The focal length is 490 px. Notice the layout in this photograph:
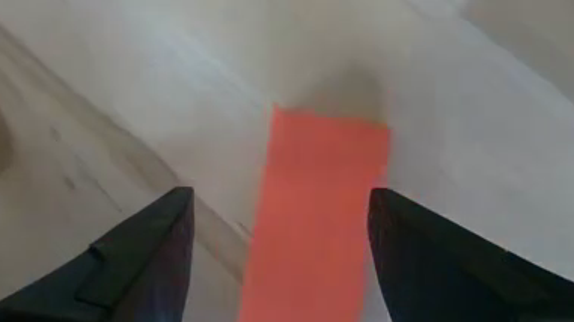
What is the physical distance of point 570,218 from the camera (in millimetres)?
131

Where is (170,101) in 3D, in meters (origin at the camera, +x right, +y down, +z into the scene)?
(-0.034, -0.017, 0.139)

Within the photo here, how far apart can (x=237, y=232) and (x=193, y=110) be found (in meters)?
0.04

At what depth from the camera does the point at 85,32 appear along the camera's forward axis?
0.462ft

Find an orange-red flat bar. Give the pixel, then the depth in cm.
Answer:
(312,233), 12.1 cm

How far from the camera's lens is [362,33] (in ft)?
0.44

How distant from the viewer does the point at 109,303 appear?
5.8 centimetres

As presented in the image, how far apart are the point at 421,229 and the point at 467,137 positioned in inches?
2.14

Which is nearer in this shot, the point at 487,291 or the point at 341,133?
the point at 487,291

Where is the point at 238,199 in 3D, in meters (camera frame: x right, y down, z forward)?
(-0.014, 0.011, 0.139)

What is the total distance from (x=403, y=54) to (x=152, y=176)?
0.256ft

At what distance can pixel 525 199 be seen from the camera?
0.431 feet

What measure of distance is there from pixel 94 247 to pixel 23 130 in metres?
0.09

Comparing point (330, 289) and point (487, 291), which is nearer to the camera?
point (487, 291)

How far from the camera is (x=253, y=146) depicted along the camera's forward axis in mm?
137

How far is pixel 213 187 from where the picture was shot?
13.9cm

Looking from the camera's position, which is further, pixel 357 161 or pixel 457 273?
pixel 357 161

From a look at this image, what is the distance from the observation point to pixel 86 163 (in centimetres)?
14.2
